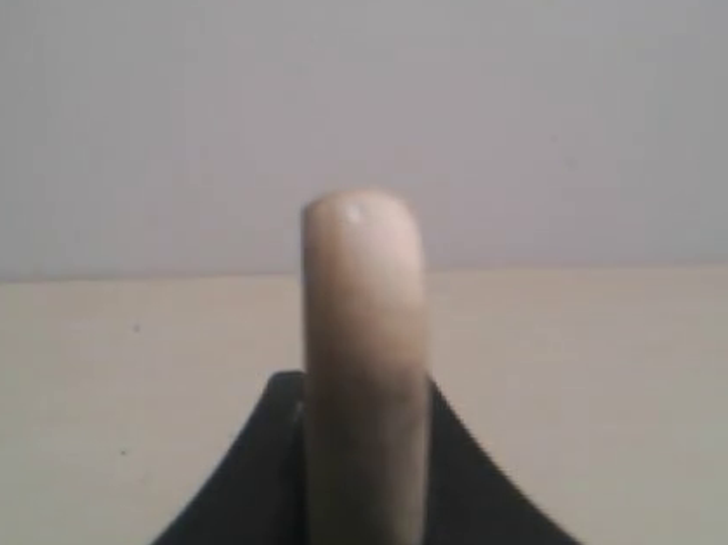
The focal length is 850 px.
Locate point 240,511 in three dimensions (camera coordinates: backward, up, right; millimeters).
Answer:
(-84, -23, -12)

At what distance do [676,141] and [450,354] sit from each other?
20.0cm

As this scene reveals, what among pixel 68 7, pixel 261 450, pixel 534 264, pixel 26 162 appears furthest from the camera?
pixel 534 264

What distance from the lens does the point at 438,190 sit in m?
0.55

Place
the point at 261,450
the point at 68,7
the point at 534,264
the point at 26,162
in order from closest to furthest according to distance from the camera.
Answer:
the point at 261,450, the point at 68,7, the point at 26,162, the point at 534,264

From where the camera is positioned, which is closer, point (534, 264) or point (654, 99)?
point (654, 99)

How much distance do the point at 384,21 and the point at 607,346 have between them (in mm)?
230

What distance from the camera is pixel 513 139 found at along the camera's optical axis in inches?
20.95

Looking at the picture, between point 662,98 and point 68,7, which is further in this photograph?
point 662,98

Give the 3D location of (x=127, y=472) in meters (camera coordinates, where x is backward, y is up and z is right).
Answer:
(-0.414, -0.094, -0.112)

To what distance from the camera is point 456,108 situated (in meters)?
0.52

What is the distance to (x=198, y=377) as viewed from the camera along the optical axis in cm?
47.9

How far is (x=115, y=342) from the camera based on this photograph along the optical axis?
1.671ft

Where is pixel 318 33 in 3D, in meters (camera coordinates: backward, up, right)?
(-0.487, 0.139, -0.026)

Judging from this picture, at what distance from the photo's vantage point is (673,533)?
15.30 inches

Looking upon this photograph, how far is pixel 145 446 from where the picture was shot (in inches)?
16.94

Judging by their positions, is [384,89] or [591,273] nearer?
[384,89]

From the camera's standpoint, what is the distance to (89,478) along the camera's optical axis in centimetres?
41.1

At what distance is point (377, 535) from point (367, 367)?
0.053 ft

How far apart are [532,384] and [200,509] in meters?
0.41

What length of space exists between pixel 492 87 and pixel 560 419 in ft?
0.65

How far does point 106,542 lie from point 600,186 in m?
0.36

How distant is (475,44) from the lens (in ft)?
1.64
